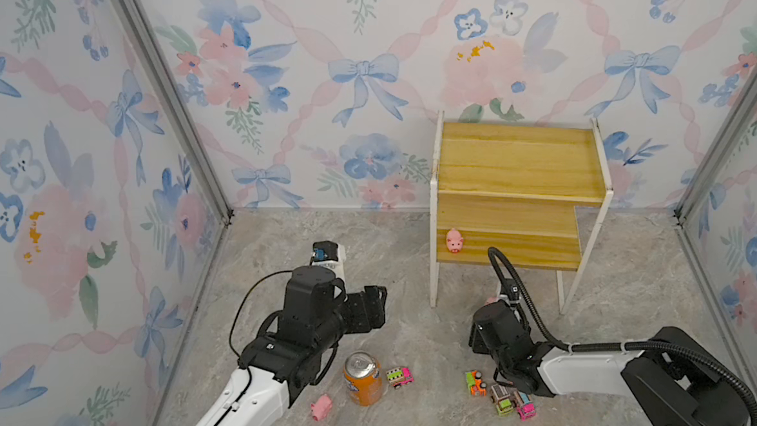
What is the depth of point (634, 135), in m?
1.096
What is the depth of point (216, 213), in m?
1.233
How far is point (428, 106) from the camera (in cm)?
105.0
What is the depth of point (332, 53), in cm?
94.8
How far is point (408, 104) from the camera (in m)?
1.037
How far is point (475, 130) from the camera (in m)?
0.900
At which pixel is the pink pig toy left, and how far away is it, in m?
(323, 405), 0.891 m
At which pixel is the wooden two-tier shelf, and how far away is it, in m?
(509, 194), 0.798 m
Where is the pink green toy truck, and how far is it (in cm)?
(401, 376), 91.8 cm
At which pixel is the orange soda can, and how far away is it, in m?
(362, 376), 0.834 m
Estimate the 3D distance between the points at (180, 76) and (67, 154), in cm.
33.9
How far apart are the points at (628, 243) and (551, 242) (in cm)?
31.8
